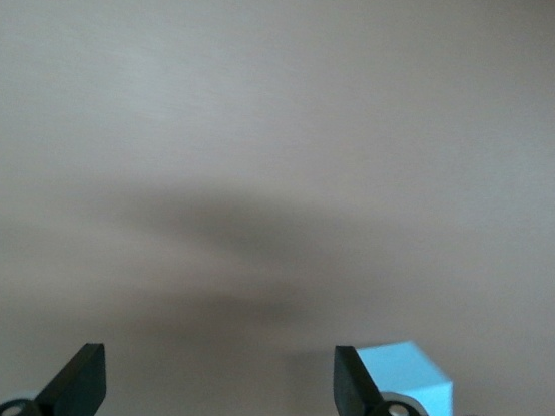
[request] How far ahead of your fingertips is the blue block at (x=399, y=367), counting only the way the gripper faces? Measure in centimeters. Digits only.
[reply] 13.4
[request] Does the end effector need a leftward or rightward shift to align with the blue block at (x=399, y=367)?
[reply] right
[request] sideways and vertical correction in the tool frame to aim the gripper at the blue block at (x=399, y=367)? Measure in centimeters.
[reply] right 13.1 and down 7.7
